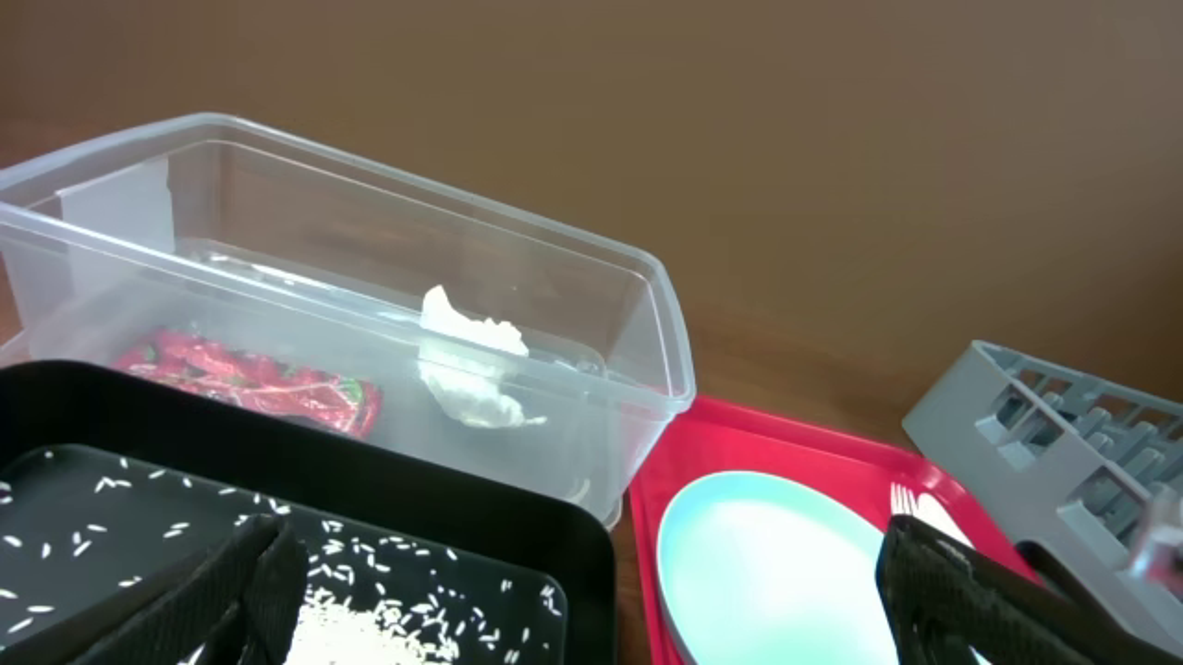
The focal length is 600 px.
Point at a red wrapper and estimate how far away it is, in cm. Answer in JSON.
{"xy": [318, 398], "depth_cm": 32.2}
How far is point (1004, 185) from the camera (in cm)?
59.1
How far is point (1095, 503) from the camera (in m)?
0.41
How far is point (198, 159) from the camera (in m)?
0.37
